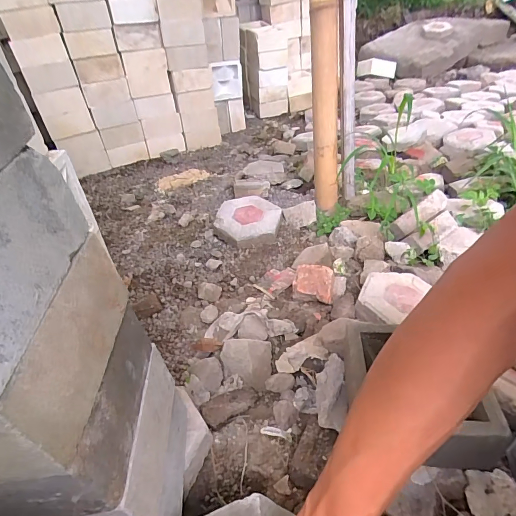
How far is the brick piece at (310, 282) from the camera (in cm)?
87.4
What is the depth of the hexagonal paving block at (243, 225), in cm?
113.6
